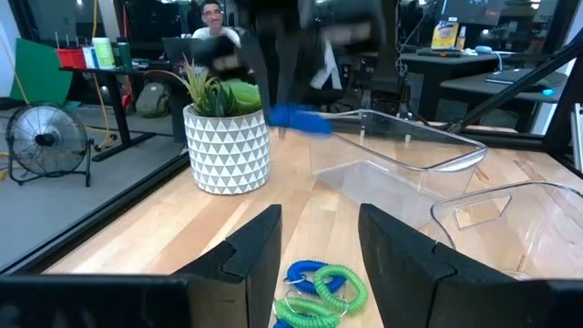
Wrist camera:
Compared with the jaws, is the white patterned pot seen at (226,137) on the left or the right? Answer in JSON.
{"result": "left"}
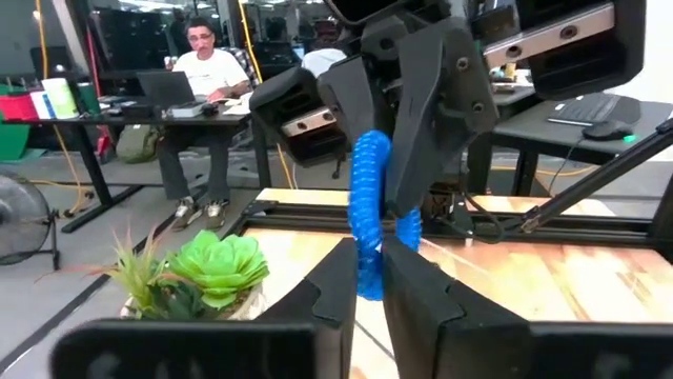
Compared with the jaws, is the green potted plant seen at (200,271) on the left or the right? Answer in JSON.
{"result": "left"}
